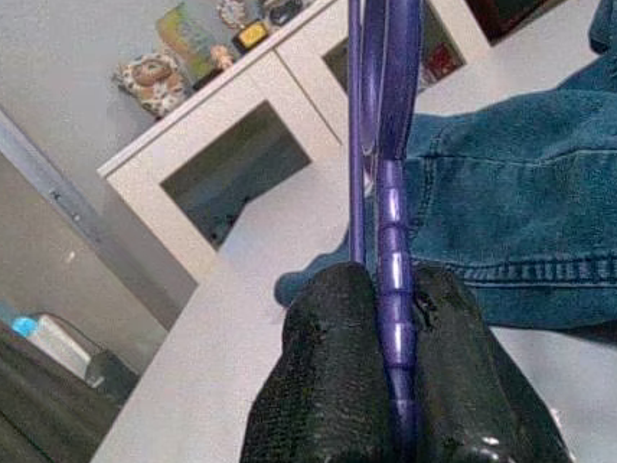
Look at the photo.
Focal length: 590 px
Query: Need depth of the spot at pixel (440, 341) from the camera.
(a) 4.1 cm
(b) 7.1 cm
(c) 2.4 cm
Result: b
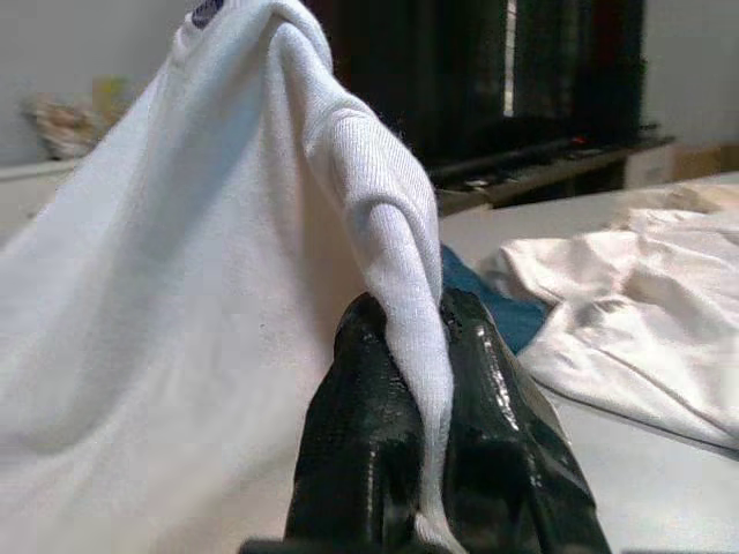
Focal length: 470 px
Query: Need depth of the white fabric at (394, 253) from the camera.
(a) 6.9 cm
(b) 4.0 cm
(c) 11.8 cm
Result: a
